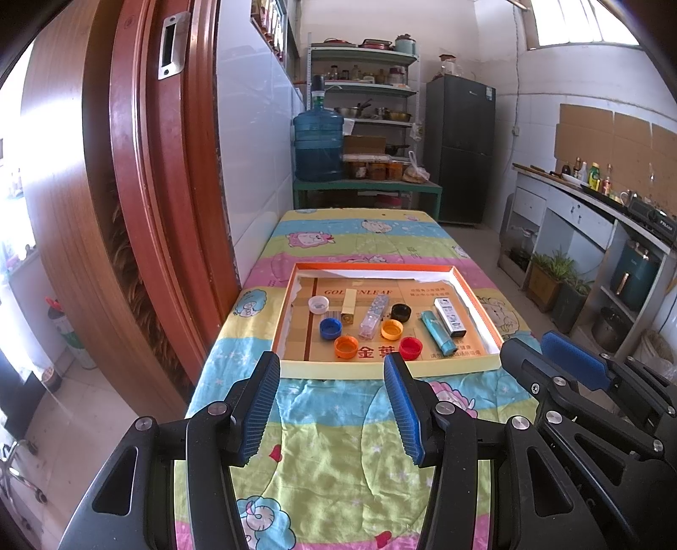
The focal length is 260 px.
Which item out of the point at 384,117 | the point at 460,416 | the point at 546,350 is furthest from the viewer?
the point at 384,117

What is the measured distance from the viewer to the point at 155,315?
0.42m

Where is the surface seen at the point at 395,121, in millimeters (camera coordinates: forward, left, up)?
(1953, -559, 1518)

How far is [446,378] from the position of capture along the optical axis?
288 millimetres

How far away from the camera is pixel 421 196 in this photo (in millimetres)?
2465

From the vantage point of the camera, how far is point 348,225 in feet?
2.37

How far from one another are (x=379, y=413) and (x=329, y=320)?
15.0cm

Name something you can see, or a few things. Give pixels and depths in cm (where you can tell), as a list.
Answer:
- clear tube (373, 316)
- cartoon-print cloth (339, 444): 22.7 cm
- white lighter (449, 316): 36.8 cm
- fridge (461, 148): 189.9 cm
- cream box (349, 307): 37.6 cm
- water jug (318, 146)

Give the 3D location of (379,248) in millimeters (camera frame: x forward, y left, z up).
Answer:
(593, -106, 95)

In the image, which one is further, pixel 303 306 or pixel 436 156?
pixel 436 156

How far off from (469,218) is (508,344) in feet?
8.57

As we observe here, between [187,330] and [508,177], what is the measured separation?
2687 millimetres

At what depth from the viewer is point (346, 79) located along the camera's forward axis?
1904 mm

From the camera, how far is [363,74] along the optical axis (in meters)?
1.89

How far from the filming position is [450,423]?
0.226 feet

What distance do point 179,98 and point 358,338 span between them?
398 mm

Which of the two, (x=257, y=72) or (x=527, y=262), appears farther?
(x=527, y=262)

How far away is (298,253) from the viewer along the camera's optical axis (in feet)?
1.90
